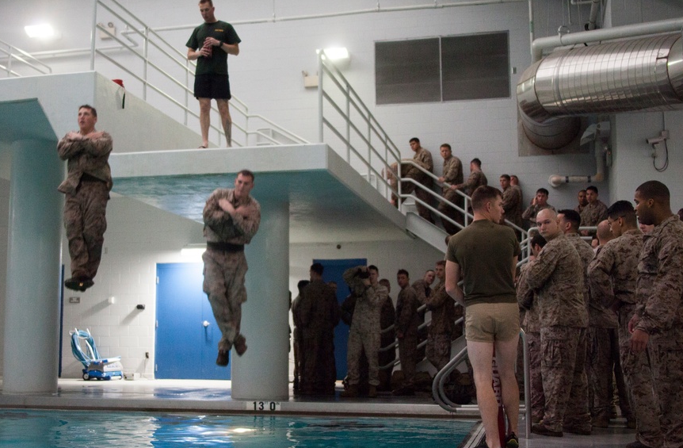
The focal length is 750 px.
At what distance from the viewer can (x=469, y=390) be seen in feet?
32.2

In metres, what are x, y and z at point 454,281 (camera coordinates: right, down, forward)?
(0.76, 0.39, 5.10)

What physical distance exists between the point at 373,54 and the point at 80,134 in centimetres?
1100

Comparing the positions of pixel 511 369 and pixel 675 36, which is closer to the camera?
pixel 511 369

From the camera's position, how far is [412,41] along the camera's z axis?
1606cm

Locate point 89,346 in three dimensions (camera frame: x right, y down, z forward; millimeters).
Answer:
(-5150, 2490, 15362)

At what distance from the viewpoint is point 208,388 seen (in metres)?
13.1

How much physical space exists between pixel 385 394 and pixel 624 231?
5858 mm

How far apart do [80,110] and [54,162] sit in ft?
18.8

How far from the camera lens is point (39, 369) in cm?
1083

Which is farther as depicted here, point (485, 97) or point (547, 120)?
point (485, 97)

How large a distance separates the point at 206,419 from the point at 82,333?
7347mm

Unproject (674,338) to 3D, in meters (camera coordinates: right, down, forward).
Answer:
(2.10, 0.72, 4.75)

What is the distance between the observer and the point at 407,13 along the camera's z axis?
52.9 ft

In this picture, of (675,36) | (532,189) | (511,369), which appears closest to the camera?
(511,369)

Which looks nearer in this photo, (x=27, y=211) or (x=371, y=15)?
(x=27, y=211)

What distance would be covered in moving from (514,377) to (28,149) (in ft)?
28.4

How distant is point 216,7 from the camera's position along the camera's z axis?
17.1 meters

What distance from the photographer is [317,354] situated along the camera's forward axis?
37.6 feet

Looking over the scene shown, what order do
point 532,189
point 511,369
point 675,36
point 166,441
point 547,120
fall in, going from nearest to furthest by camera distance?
point 511,369 < point 166,441 < point 675,36 < point 547,120 < point 532,189

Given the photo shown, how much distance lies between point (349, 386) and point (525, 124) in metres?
6.07

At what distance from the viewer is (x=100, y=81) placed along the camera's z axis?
351 inches

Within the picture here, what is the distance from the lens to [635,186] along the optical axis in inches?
465
